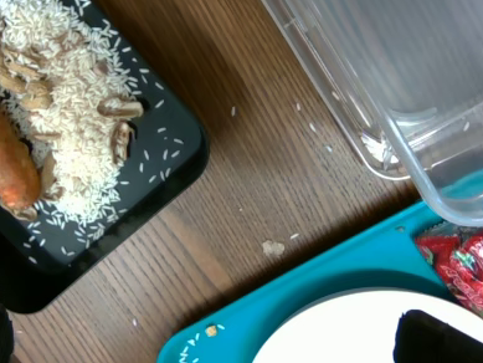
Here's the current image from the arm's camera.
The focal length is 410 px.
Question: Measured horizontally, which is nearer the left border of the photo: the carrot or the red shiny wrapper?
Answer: the carrot

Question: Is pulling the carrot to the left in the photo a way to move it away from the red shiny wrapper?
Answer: yes

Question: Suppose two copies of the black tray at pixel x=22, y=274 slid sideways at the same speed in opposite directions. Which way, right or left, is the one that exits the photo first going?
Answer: left

